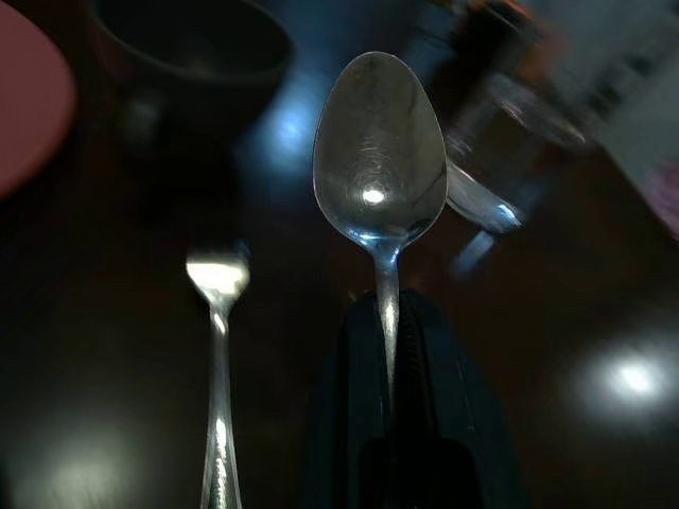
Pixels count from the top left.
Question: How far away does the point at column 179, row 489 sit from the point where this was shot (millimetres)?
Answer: about 141 mm

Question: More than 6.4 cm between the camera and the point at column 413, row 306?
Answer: yes

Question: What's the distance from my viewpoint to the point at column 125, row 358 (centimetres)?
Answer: about 16.3 cm

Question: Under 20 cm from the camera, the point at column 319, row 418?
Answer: yes

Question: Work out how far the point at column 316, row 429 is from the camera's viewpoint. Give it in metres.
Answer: about 0.069 m

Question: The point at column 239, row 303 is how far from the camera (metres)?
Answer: about 0.192 m

